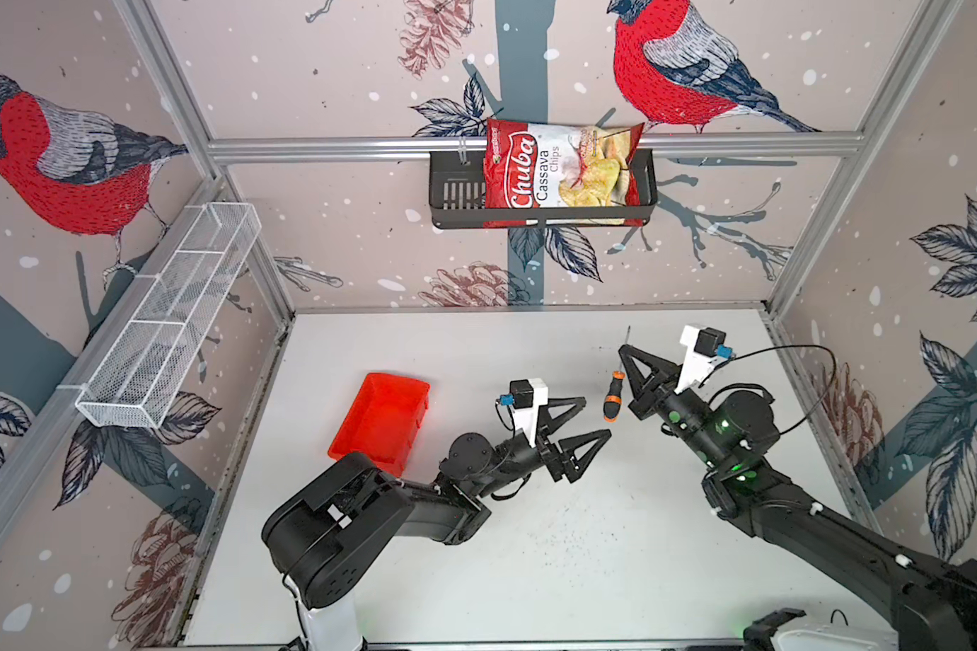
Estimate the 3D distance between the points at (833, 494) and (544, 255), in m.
0.743
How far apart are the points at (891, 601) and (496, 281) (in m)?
0.938
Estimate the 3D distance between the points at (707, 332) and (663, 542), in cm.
41.6
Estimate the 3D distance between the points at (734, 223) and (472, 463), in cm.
81.7
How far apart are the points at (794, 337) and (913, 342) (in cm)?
38.9
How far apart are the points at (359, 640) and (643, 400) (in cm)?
47.3
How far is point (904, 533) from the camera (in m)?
0.892
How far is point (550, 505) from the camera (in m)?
0.919
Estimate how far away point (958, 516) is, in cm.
77.5
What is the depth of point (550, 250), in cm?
116.6
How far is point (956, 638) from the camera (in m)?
0.414
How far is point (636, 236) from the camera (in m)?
1.138
